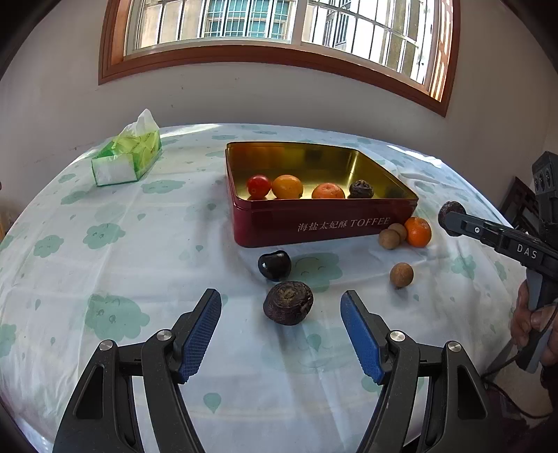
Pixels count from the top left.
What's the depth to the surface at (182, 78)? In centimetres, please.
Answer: around 53.4 cm
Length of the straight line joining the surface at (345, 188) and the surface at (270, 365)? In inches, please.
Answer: around 11.4 in
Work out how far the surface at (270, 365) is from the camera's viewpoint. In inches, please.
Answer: around 4.9 in
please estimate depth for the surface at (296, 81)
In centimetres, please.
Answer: around 60.9 cm
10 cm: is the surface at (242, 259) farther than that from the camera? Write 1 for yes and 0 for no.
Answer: 1
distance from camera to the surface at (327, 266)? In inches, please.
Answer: around 7.8 in
